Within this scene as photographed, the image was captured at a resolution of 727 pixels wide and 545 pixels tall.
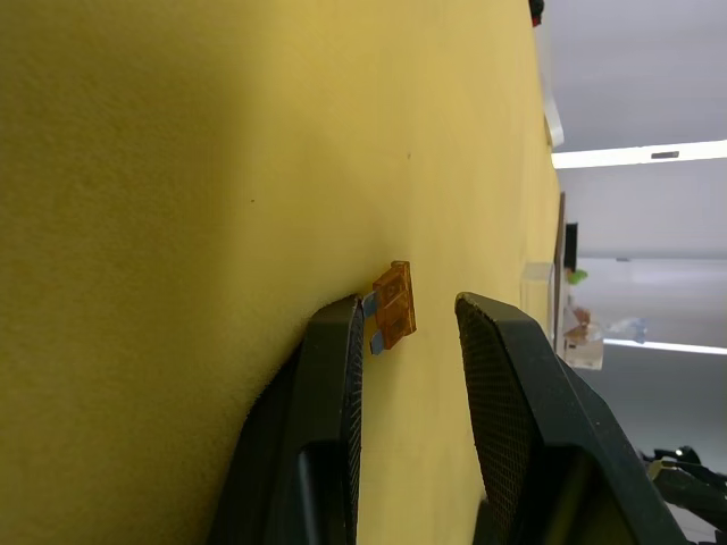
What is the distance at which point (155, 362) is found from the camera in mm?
59

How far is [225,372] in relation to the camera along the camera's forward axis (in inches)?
2.65

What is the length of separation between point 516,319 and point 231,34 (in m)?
0.065

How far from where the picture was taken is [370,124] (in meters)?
0.107

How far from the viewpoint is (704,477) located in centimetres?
24.9

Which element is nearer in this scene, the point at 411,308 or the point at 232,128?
the point at 232,128

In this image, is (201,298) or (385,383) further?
(385,383)

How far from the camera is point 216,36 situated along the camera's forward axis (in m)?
0.066

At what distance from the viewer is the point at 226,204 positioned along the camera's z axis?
0.068 meters

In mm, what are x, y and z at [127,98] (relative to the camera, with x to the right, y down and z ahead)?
(-30, -22, 56)

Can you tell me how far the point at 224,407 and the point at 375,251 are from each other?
58 millimetres

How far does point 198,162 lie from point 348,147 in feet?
0.137

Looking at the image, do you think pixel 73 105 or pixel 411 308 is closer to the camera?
pixel 73 105

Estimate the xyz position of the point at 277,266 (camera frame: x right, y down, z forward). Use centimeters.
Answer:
(-1.5, -0.1, 7.8)

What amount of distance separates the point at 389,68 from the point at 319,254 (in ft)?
0.185

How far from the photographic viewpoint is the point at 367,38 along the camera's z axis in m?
0.103

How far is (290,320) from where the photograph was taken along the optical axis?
81 mm

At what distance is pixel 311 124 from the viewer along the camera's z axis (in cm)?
8.7

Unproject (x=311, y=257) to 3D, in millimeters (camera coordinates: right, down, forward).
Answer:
(-10, -3, 88)

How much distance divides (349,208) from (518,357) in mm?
51

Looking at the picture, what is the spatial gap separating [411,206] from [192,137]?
0.257ft

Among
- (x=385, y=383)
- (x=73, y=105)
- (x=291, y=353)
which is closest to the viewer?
(x=73, y=105)

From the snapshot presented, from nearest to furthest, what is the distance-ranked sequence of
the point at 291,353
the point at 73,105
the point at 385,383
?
the point at 73,105
the point at 291,353
the point at 385,383
